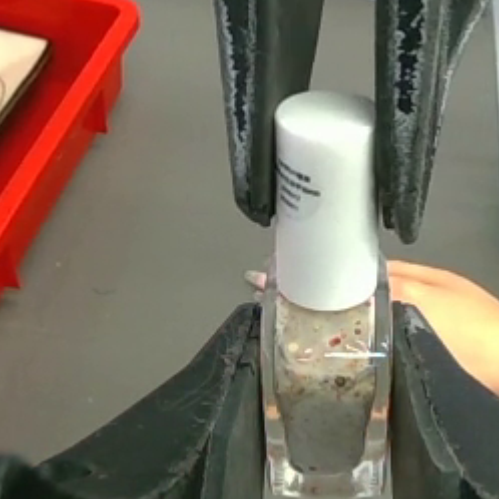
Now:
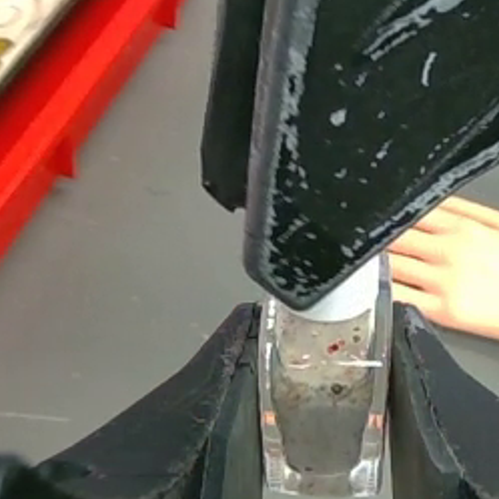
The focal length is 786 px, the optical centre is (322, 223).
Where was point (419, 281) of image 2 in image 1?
hidden
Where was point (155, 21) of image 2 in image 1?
[85, 126]
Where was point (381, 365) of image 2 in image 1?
moved
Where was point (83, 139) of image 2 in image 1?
[24, 249]
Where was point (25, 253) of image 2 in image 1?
out of view
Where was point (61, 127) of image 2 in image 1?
out of view
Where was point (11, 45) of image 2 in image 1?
out of view
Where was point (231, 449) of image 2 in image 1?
on the gripper
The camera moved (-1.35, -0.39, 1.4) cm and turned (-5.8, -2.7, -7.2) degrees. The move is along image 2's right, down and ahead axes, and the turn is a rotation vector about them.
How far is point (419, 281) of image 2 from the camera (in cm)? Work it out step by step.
Match in image 1: hidden, so can't triangulate
Estimated depth ≈ 46.7 cm
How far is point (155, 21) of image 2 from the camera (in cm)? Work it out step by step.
Match in image 1: (85, 126)
Lens distortion: small
With the camera's turn undone = (85, 126) rotated by (5.8, 2.7, 7.2) degrees = (140, 19)
Parallax in x = 140 − 155 = -15 px
Pixels from centre = 140 − 322 = -182 px
Depth = (focal length × move right − pixels from centre × move ahead) / parallax = (786 × (-1.35) − (-182) × 1.4) / (-15) = (-1061.1 − (-254.8)) / (-15) = -806.3 / (-15) = 53.8 cm
